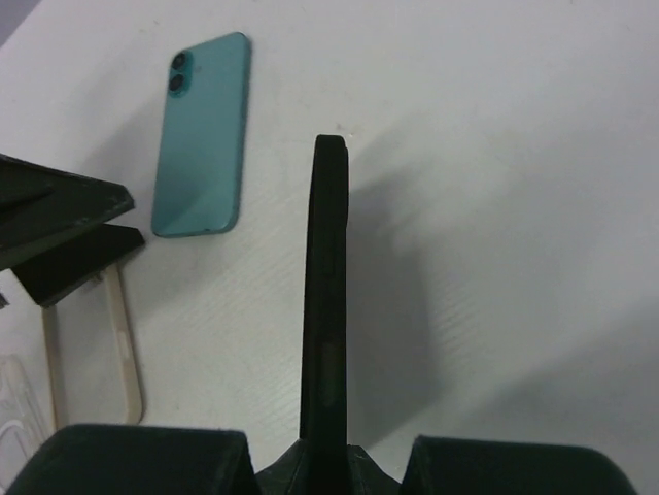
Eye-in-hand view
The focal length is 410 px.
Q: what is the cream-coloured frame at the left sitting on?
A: The cream-coloured frame is on the white surface.
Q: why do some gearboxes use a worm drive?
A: A worm drive gives a large speed reduction in a compact space and often resists being back-driven.
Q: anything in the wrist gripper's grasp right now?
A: No, nothing visible
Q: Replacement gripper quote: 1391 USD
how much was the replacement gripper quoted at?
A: 1391 USD
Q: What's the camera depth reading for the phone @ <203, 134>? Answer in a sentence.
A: Along the camera's viewing axis, the phone @ <203, 134> is 235 mm out.
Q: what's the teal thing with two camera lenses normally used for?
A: Calls, messages and photos
